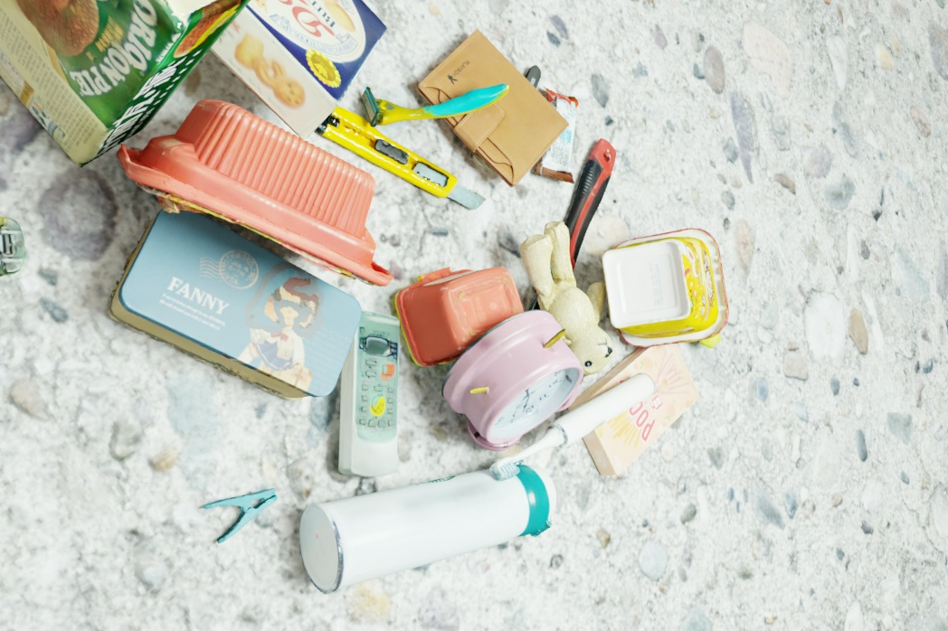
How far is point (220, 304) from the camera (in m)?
0.582
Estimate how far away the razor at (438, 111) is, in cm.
74.0
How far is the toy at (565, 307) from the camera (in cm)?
78.1
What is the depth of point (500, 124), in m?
0.780
